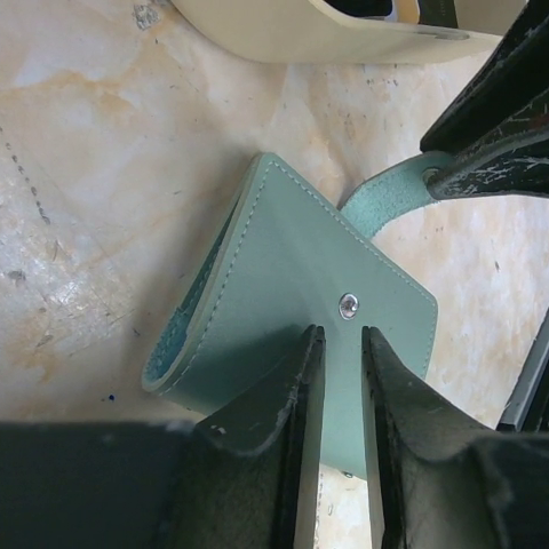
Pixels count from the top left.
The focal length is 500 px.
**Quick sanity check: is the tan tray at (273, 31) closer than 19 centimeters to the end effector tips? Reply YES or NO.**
YES

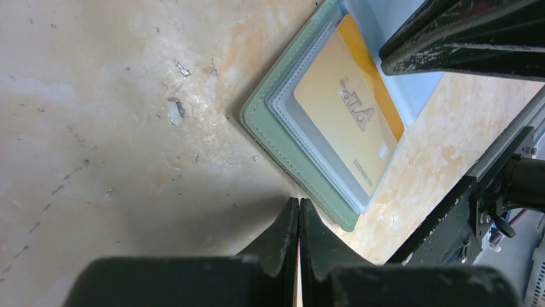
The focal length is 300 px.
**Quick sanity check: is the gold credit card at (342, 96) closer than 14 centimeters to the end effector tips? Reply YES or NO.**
YES

